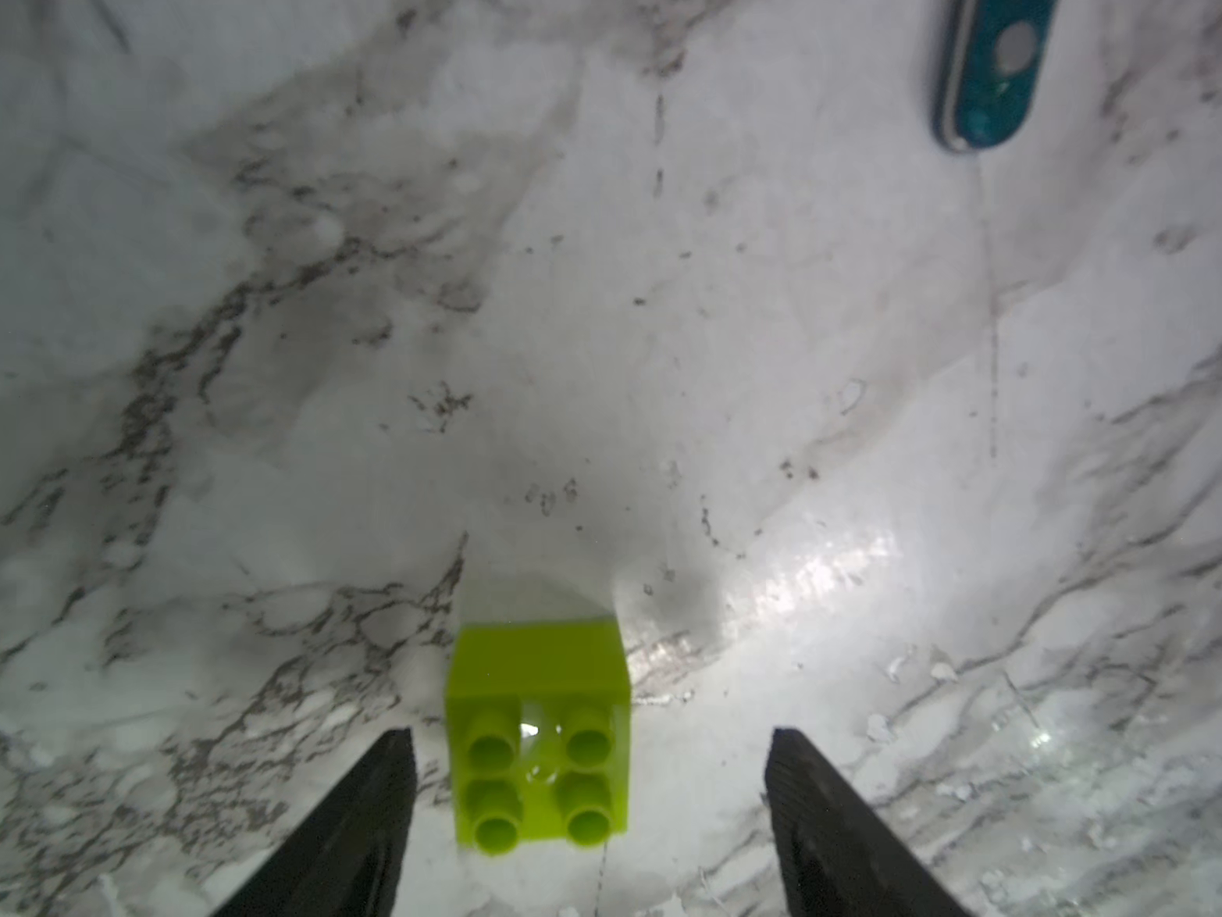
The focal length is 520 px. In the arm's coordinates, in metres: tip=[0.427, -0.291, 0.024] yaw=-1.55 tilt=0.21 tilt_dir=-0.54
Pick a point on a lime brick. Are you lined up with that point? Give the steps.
Lime brick: at (539, 760)
Spot straight below the gripper: (583, 754)
Gap right in the picture ~ -0.009 m
Gap up in the picture ~ 0.008 m
Picture right, in the arm's axes = (cos(yaw), sin(yaw)) = (cos(-1.55), sin(-1.55)) = (0.021, -1.000)
Picture up, in the arm's axes = (-sin(yaw), cos(yaw)) = (1.000, 0.021)
Move = gap right * picture right + gap up * picture up = -0.009 * (0.021, -1.000) + 0.008 * (1.000, 0.021) = (0.008, 0.009) m
New position = tip + move = (0.427, -0.291) + (0.008, 0.009) = (0.435, -0.282) m
Length of the move = sqrt(0.008**2 + 0.009**2) = 0.012 m
Lined up (within 0.02 m)? 0.012 < 0.02, so yes
